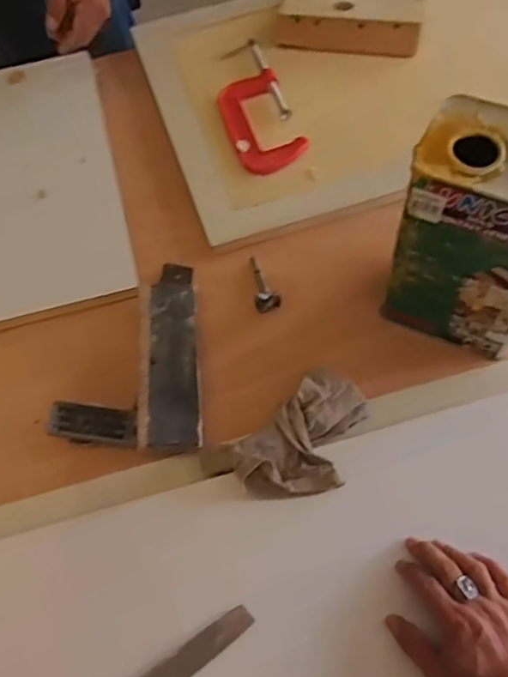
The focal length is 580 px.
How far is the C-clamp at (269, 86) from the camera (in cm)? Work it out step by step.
Edge pixels: (248, 45), (303, 155)
Physical size ≈ 17.3 cm
Size in pixels = √((303 - 248)² + (155 - 45)²) = 123 px
Depth = focal length · physical size / size in pixels = 580 · 17.3 / 123 = 81.6 cm
